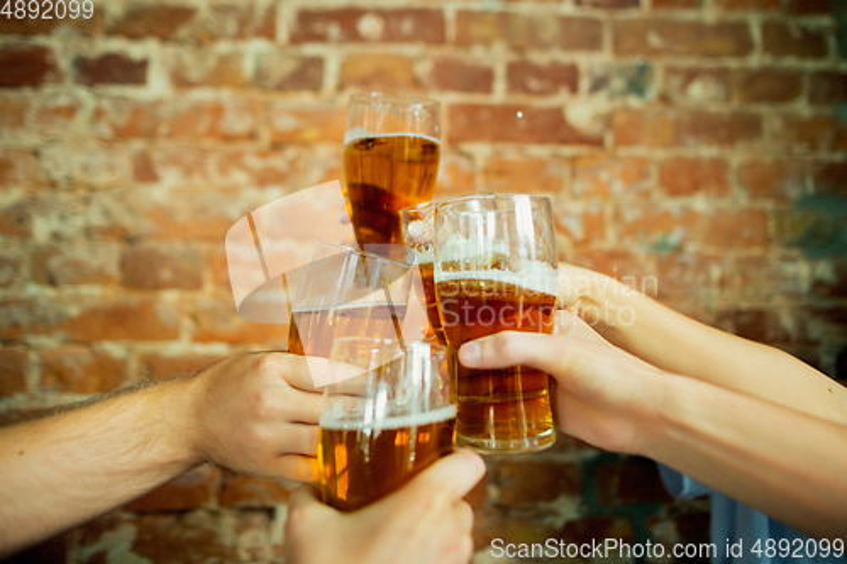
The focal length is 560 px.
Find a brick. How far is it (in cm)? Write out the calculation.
Location: (370, 26)
Edges: (293, 26), (444, 26)
Apparent size = 444 - 293 = 151 px
Actual size ≈ 24.5 cm
Depth = focal length * actual size / apparent size = 560 * 24.5 / 151 = 90.9 cm
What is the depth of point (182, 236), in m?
0.903
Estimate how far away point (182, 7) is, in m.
0.906
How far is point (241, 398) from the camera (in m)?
0.555
